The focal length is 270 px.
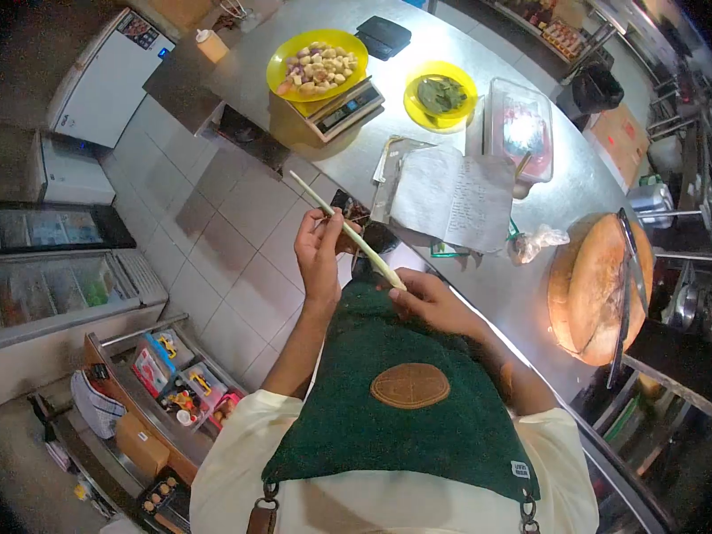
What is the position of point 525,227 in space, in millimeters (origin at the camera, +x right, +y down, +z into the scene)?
(389, -92, 533)

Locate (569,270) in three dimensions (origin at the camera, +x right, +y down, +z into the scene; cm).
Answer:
(46.9, 0.6, 46.4)

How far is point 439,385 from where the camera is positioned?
257 mm

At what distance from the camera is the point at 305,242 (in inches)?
15.25

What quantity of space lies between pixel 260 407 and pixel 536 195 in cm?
72.6

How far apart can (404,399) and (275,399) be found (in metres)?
0.230

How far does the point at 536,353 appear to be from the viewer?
602 millimetres

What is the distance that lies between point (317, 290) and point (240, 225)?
1.309 m

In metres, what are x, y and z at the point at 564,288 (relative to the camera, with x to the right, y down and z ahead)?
(0.467, 0.047, 0.477)

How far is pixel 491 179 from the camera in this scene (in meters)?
0.486

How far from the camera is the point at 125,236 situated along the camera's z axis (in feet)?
5.406

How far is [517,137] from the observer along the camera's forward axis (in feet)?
1.513

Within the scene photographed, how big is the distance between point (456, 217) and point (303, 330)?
1.284 ft

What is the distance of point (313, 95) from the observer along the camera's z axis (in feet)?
1.533

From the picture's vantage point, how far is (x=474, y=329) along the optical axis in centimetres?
36.3

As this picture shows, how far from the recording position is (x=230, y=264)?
1.555 metres

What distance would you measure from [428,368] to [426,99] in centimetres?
56.2
